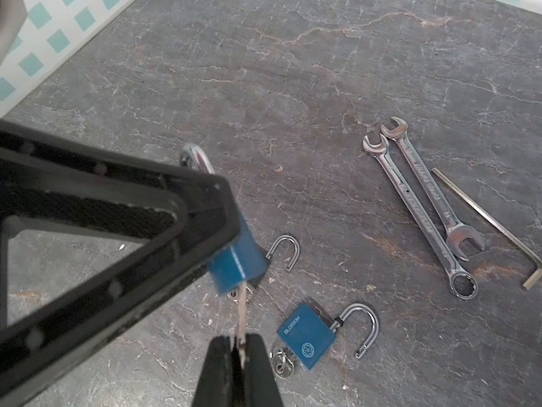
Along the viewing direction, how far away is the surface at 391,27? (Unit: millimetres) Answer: Depth: 429 mm.
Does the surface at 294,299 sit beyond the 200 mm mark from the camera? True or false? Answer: true
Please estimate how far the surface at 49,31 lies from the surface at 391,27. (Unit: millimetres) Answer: Estimated: 539 mm.
